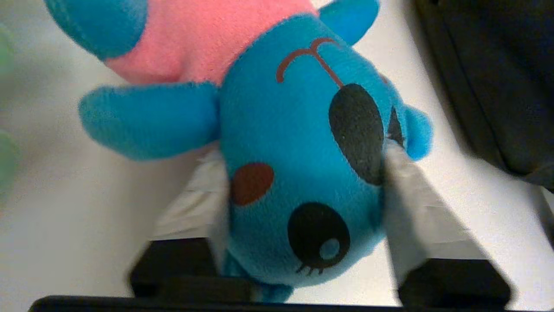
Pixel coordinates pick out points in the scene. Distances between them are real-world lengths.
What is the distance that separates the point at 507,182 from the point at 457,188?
0.257ft

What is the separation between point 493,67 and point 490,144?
7.2cm

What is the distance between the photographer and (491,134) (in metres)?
0.26

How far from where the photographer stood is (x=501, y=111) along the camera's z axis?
25.7 centimetres

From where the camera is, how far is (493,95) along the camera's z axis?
26.2 centimetres

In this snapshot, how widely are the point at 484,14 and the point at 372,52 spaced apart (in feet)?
0.36

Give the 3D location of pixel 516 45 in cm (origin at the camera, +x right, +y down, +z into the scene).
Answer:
(21.8, -10.4, 25.5)

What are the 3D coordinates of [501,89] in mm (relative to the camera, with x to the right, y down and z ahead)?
(207, -65, 258)

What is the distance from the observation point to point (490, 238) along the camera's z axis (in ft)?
0.79

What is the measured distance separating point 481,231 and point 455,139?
9.1cm

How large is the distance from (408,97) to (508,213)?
14.6cm

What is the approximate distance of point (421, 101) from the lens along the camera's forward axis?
28.8 centimetres

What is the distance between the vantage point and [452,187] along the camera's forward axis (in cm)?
25.3

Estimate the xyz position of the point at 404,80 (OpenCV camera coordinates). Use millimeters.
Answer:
(132, -83, 294)

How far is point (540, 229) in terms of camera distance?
278 mm

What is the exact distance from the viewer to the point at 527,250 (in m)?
0.26

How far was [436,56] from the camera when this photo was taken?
0.31 m

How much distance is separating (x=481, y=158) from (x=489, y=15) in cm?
13.9
